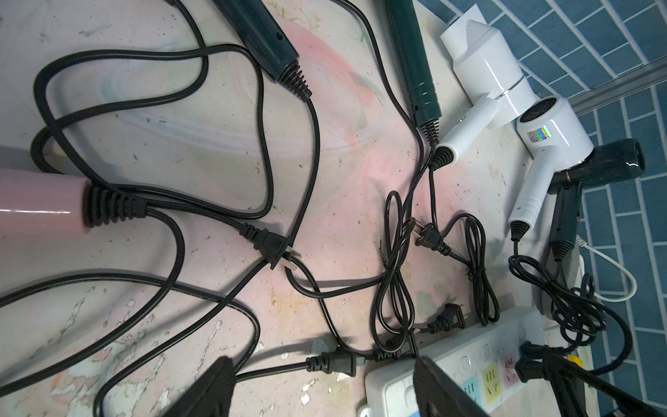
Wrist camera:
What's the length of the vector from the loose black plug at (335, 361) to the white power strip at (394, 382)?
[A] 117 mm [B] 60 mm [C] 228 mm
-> B
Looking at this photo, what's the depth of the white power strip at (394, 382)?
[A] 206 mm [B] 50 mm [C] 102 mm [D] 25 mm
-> A
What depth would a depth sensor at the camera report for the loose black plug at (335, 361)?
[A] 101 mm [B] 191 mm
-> B
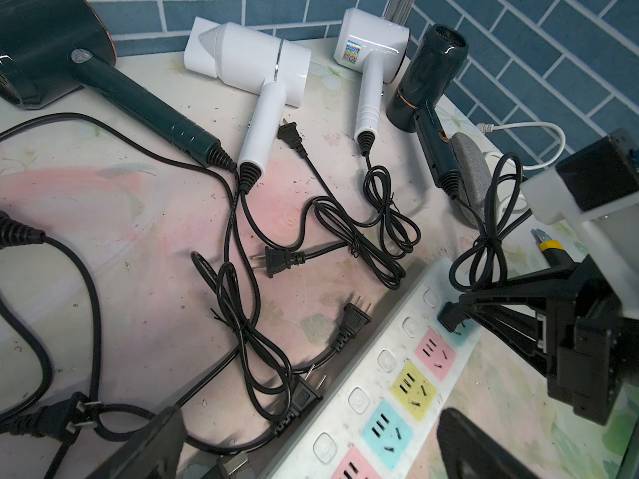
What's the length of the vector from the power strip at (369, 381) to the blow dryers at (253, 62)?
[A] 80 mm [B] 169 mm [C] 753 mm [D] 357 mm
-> D
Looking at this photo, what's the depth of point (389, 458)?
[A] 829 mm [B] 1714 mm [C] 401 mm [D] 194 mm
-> D
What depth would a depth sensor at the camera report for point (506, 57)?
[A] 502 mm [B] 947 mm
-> A
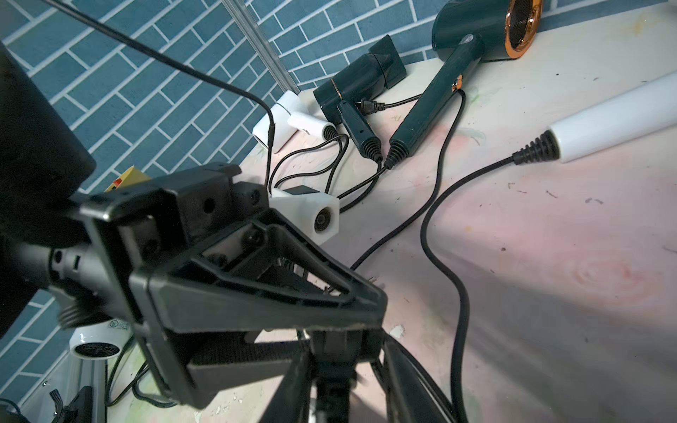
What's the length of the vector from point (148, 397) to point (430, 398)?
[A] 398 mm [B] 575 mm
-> A
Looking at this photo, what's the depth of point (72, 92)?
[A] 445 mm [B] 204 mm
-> A
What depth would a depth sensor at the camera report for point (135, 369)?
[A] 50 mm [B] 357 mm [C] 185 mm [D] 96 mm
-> B
